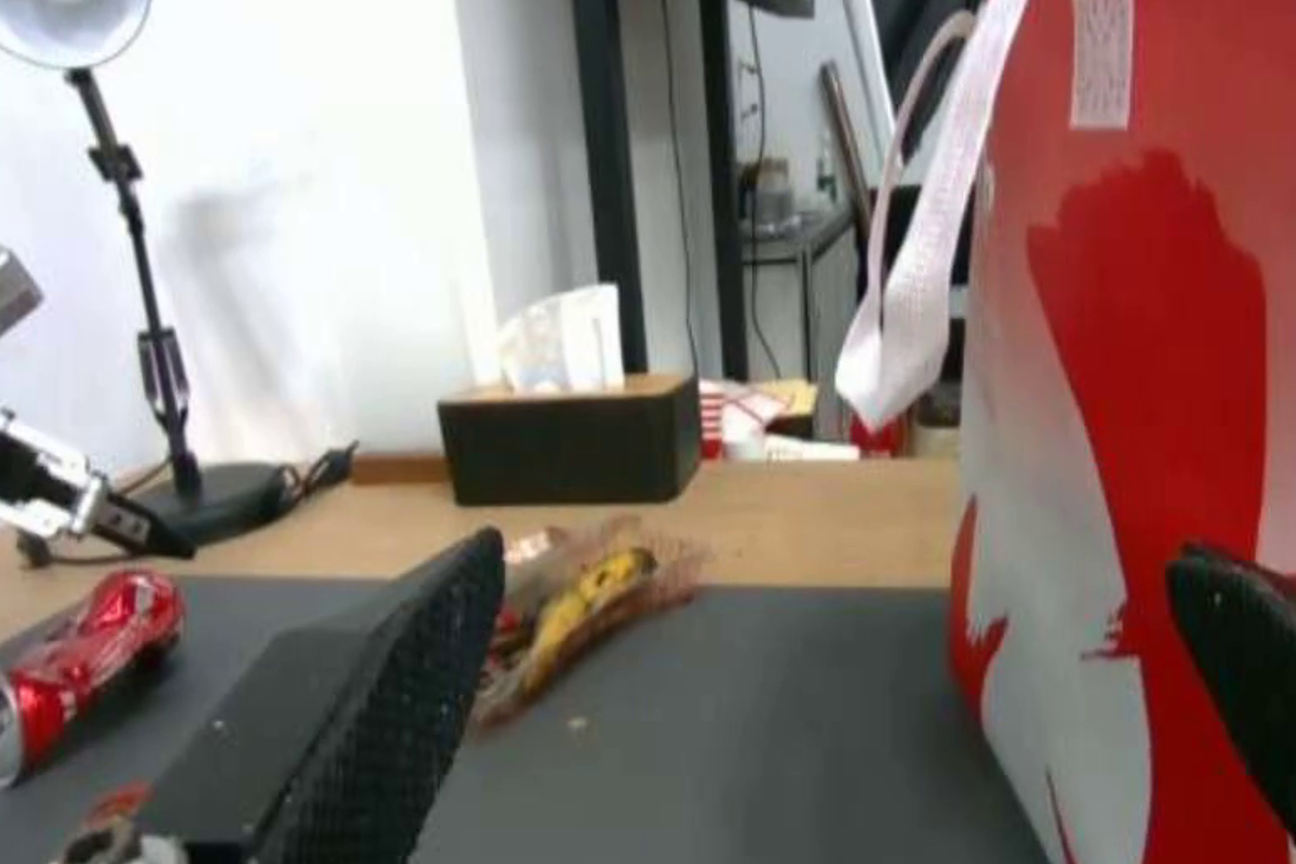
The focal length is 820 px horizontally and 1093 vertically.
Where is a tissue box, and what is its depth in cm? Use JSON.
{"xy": [603, 447], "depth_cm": 73.8}
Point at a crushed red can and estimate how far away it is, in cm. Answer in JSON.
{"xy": [15, 710], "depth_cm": 43.5}
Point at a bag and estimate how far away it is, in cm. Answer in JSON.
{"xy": [1268, 329], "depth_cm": 16.0}
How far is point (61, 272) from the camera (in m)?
0.949
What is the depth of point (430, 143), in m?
0.813
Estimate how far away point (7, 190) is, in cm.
93.0
